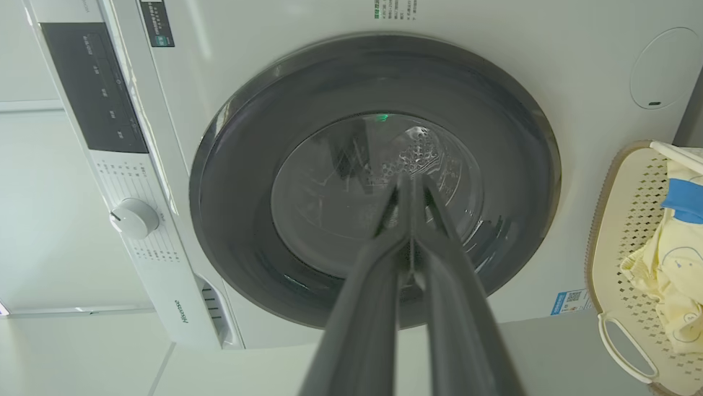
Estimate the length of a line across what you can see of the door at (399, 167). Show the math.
Physical size ≈ 42.6 cm
Edge pixels: (191, 209), (554, 137)
Size in pixels = √((554 - 191)² + (209 - 137)²) = 370 px
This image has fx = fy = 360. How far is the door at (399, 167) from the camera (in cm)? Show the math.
Depth = focal length · physical size / size in pixels = 360 · 42.6 / 370 = 41.4 cm
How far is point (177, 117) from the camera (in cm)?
38.2
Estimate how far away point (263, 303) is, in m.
0.480
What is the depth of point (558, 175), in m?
0.438
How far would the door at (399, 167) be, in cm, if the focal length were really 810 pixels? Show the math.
Depth = focal length · physical size / size in pixels = 810 · 42.6 / 370 = 93.3 cm
